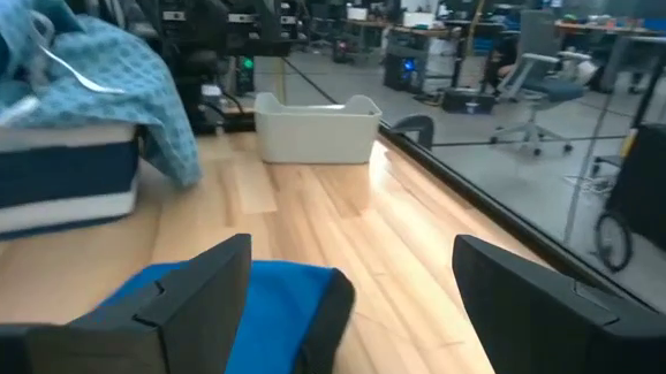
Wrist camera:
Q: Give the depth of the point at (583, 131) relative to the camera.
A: 369.0 centimeters.
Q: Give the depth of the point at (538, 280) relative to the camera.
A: 7.6 centimeters.
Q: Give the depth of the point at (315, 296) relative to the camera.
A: 23.1 centimeters.
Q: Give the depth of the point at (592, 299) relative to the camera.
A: 6.8 centimeters.
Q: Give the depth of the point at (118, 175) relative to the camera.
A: 38.7 centimeters.
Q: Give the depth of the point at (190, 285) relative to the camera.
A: 7.0 centimeters.
